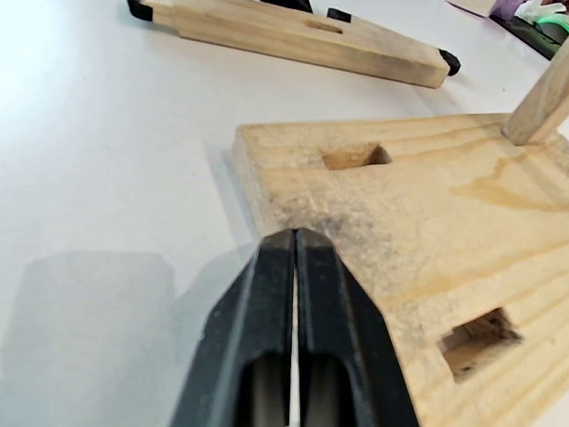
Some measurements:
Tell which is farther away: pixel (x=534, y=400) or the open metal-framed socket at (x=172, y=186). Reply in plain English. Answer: I don't see the open metal-framed socket anywhere in the frame.
